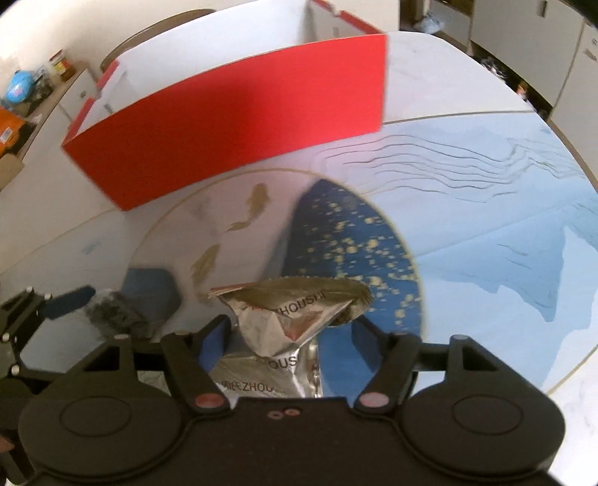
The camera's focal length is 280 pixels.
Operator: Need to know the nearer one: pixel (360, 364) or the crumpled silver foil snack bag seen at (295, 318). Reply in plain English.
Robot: In the comparison between pixel (360, 364) and the crumpled silver foil snack bag seen at (295, 318), the closer to the camera is the crumpled silver foil snack bag seen at (295, 318).
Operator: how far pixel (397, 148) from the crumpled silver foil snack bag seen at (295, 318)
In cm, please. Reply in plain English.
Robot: Going straight from pixel (397, 148) to the crumpled silver foil snack bag seen at (295, 318) covers 20.1cm.
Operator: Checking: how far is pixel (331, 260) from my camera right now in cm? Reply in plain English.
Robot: The depth of pixel (331, 260) is 20.2cm.
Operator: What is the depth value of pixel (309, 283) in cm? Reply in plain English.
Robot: The picture puts pixel (309, 283) at a depth of 13.6cm.
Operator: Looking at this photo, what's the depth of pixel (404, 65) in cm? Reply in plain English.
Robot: The picture puts pixel (404, 65) at a depth of 31.0cm.
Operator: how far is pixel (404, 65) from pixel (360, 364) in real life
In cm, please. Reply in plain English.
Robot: The straight-line distance between pixel (360, 364) and pixel (404, 65) is 39.1cm.
